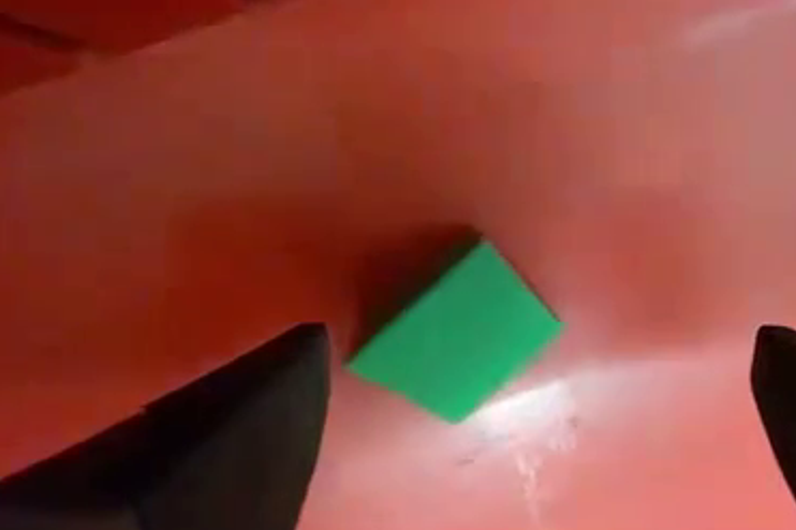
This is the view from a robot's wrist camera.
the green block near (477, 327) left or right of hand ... left
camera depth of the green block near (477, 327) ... 131 mm
